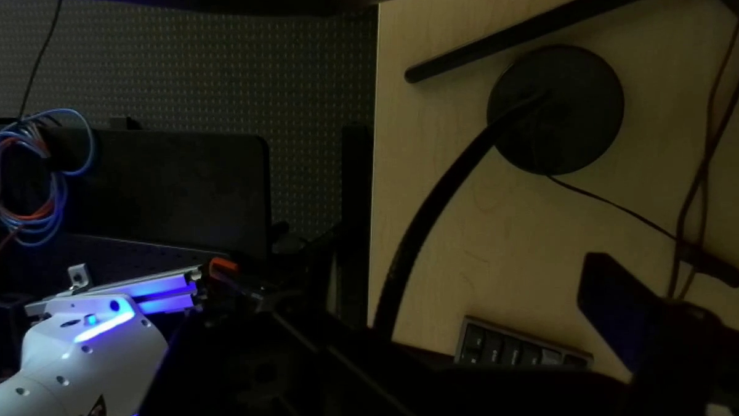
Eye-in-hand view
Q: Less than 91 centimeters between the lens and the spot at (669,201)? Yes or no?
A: Yes
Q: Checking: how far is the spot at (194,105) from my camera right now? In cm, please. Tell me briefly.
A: Seen from the camera, the spot at (194,105) lies at a depth of 144.4 centimeters.
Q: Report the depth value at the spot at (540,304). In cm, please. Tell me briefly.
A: The spot at (540,304) sits 48.0 centimeters from the camera.
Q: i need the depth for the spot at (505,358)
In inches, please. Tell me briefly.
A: The camera sees the spot at (505,358) at a depth of 18.4 inches.
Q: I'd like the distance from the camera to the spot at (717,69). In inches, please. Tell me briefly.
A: From the viewpoint of this photo, the spot at (717,69) is 15.5 inches away.
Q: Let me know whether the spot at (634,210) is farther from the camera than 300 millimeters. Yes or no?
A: Yes
